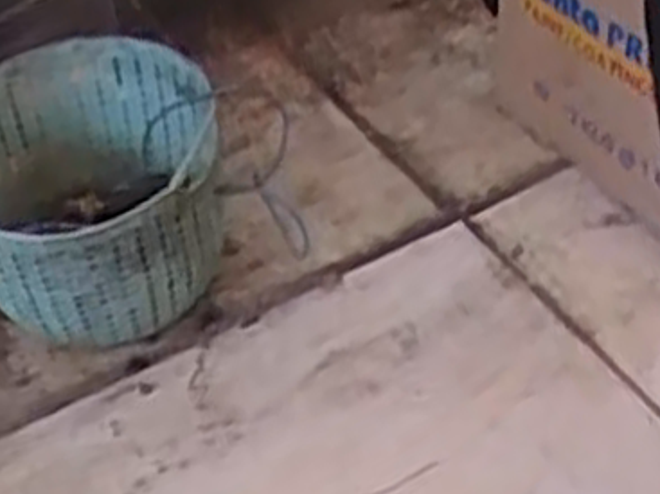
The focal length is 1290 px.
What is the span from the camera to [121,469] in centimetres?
75.3

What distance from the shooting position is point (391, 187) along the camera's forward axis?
0.91m

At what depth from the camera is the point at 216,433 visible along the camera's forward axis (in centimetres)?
76.6

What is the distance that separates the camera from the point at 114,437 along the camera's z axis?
0.77 meters

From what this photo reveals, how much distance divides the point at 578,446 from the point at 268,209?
251 millimetres

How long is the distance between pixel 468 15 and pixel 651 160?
29.7 cm

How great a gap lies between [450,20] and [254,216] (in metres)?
0.29

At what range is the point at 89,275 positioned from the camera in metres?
0.75

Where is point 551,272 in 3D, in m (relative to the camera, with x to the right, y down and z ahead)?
(0.143, 0.016, 0.843)

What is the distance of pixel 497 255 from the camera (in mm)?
859

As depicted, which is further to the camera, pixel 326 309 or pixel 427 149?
pixel 427 149

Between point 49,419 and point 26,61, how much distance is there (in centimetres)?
23.4

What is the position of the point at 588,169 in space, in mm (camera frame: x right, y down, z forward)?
(177, -53, 892)

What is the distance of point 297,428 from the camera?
767mm

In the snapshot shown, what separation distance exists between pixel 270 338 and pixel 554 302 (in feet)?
0.59

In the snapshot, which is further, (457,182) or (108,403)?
(457,182)

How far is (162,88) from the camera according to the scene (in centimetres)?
84.4

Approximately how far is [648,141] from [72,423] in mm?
393

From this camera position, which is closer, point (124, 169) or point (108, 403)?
point (108, 403)

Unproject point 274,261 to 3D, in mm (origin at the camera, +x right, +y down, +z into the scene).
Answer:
(-37, 10, 856)

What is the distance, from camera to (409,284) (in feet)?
2.77
